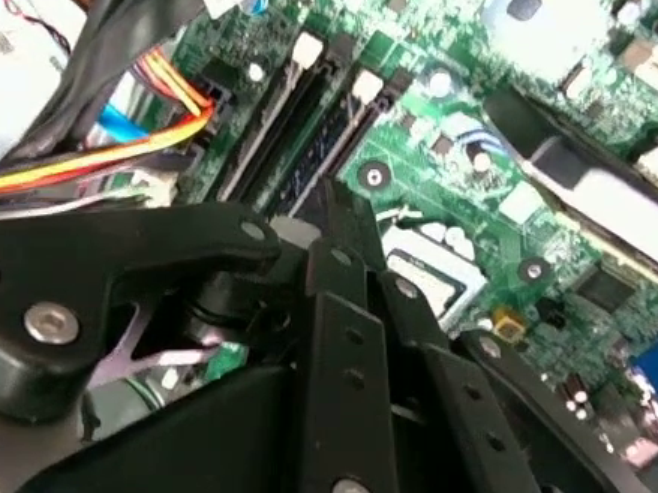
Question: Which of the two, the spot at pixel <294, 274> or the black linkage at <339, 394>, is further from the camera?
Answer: the spot at pixel <294, 274>

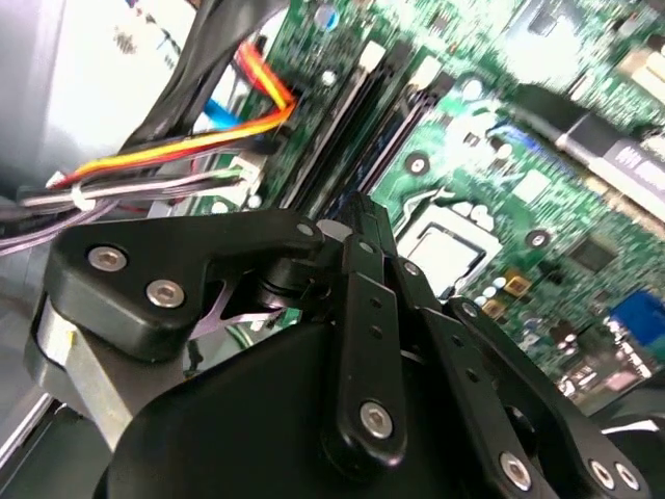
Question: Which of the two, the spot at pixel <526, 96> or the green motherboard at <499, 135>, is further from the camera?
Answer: the green motherboard at <499, 135>

